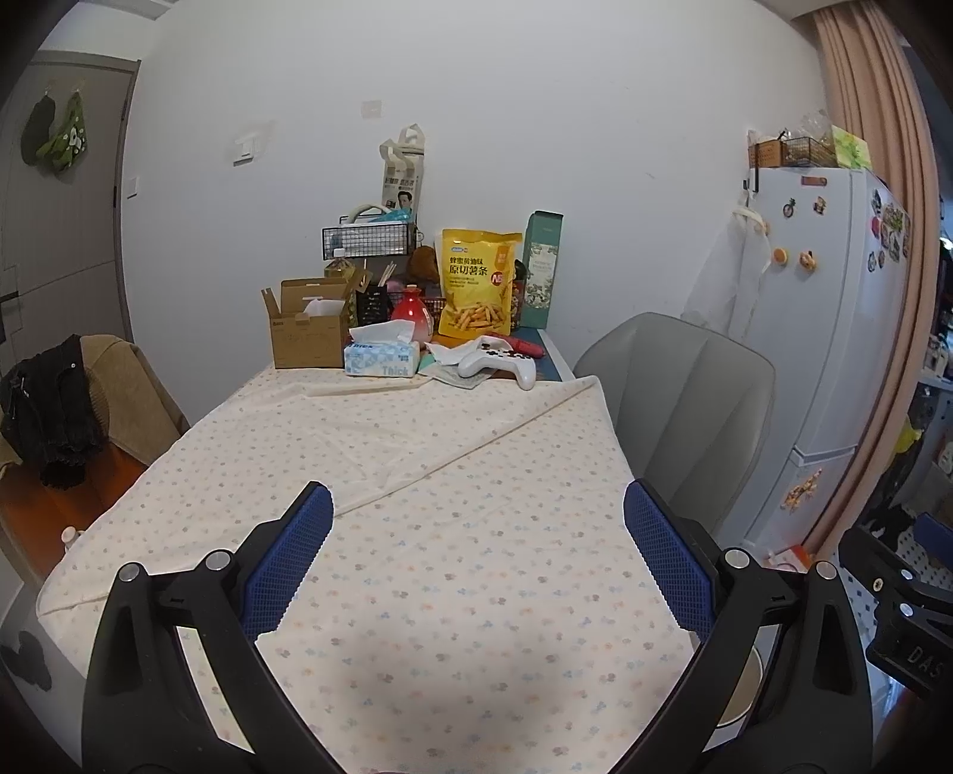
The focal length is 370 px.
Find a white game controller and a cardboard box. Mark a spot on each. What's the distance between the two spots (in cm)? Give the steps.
White game controller: at (521, 367), depth ≈ 70.4 cm
Cardboard box: at (302, 342), depth ≈ 69.6 cm
Gap across the image ≈ 44.8 cm
Depth gap = 70.4 − 69.6 = 0.8 cm
Straight-line distance = √(gap across the image² + depth gap²) = √(44.8² + 0.8²) = 44.8 cm
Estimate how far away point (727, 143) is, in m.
0.867
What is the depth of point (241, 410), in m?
0.539
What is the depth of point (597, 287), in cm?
111.9
